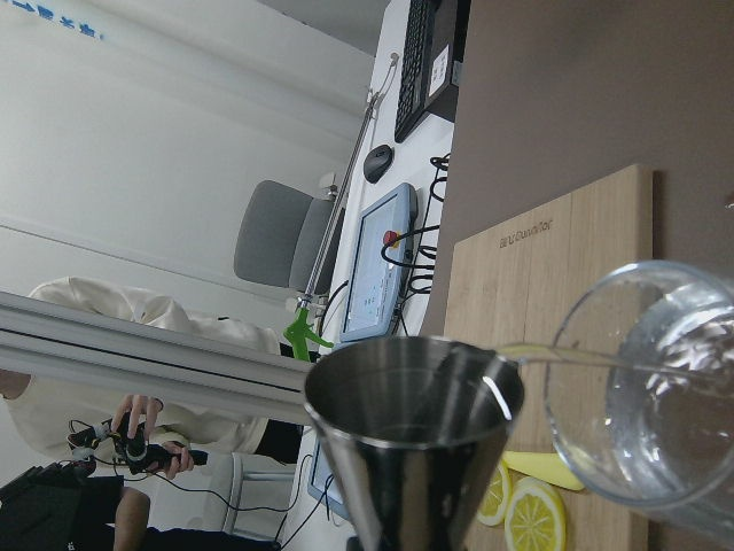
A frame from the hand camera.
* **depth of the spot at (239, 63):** 2.39 m
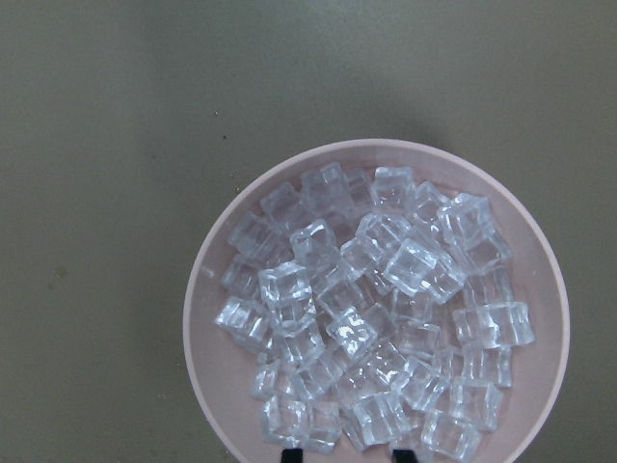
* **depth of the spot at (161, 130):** 0.33 m
